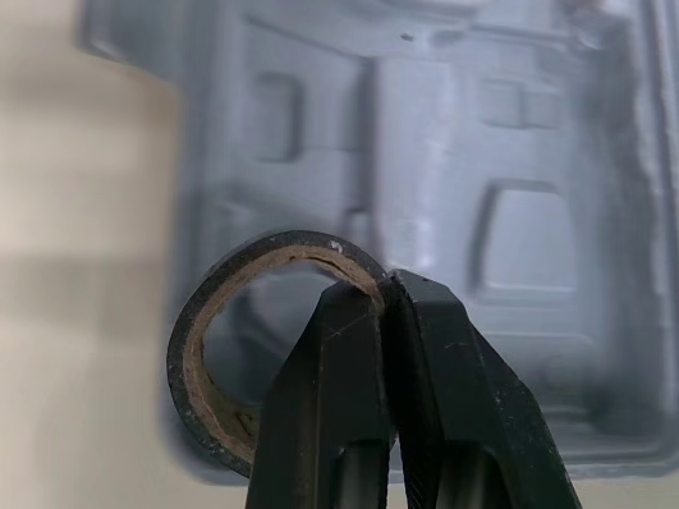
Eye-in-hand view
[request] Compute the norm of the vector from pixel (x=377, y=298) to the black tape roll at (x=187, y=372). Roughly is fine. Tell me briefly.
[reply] ~3cm
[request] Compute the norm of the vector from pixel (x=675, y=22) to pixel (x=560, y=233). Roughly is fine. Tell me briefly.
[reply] ~7cm
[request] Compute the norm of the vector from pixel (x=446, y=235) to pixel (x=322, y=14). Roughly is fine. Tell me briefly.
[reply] ~6cm
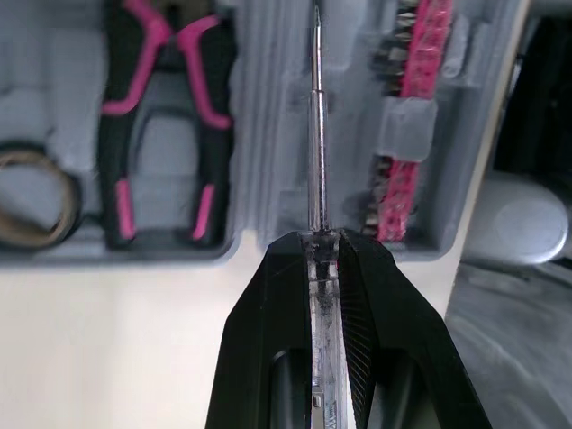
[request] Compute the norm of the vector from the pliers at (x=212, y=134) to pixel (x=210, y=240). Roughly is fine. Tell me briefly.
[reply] ~5cm
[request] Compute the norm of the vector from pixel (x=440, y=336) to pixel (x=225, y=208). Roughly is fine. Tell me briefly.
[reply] ~13cm
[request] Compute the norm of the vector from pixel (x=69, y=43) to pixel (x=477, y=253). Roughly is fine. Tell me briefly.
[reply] ~37cm
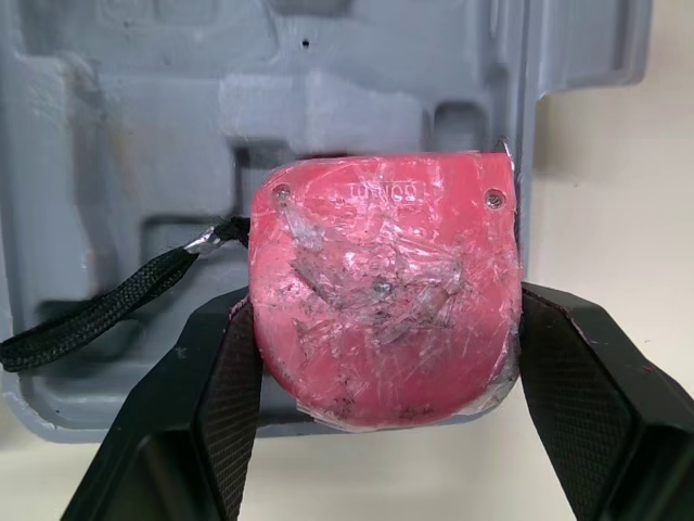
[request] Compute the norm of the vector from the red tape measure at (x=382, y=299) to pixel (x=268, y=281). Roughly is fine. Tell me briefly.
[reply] ~2cm
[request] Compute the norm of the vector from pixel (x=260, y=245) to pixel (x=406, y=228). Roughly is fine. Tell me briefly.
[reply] ~3cm
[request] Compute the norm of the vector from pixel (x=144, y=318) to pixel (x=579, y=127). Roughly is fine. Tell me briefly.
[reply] ~13cm
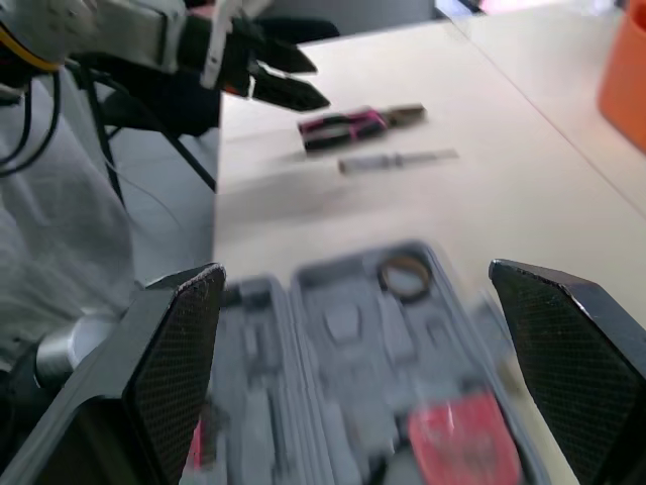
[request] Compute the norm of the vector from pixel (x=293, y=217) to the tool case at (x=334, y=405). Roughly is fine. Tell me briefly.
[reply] ~20cm
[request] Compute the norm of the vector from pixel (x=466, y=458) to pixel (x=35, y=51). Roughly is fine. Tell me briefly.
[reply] ~42cm
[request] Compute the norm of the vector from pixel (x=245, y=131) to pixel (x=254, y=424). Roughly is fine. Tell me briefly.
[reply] ~38cm
